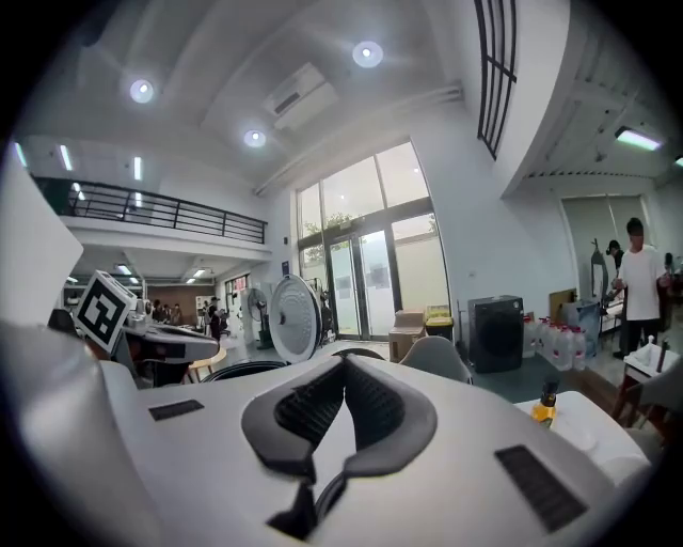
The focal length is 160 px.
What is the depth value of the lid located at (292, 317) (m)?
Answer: 0.49 meters.
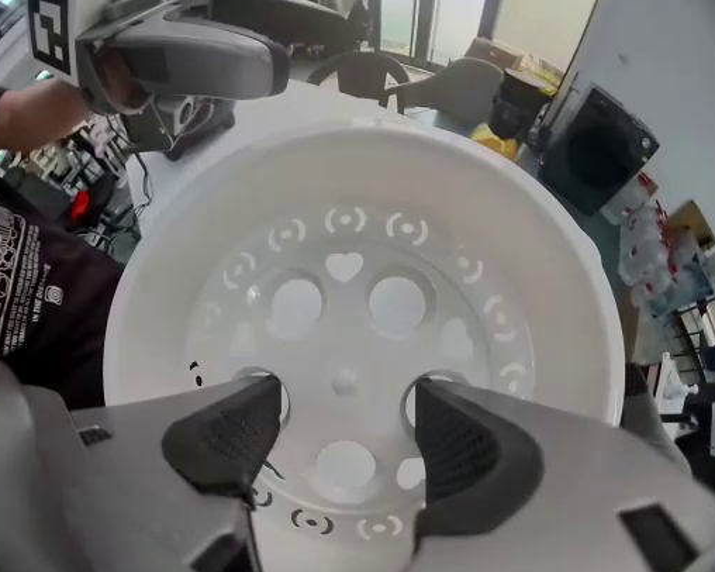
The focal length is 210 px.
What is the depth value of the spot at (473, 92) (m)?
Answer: 0.66 meters.
